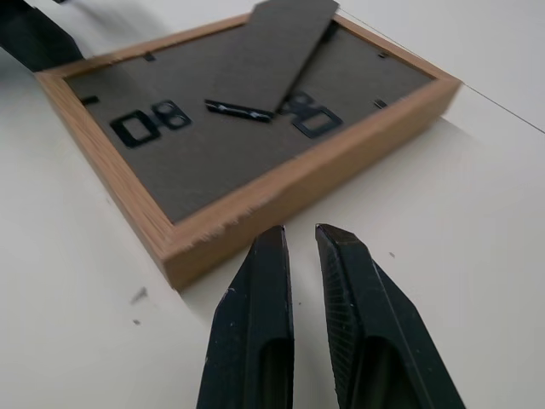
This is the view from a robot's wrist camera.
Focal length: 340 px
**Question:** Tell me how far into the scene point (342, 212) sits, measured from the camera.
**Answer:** 0.146 m

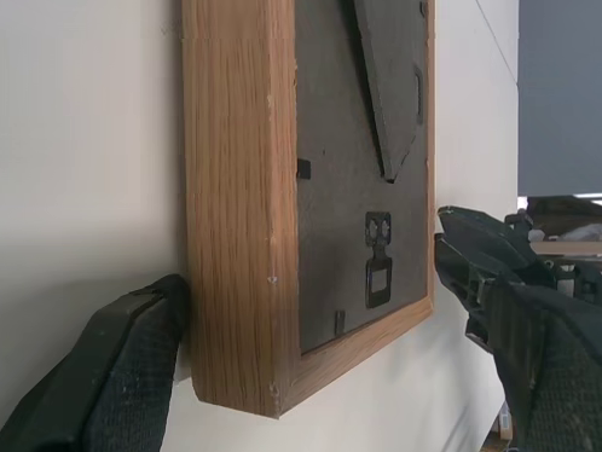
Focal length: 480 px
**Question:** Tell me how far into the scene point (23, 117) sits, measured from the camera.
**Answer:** 0.075 m

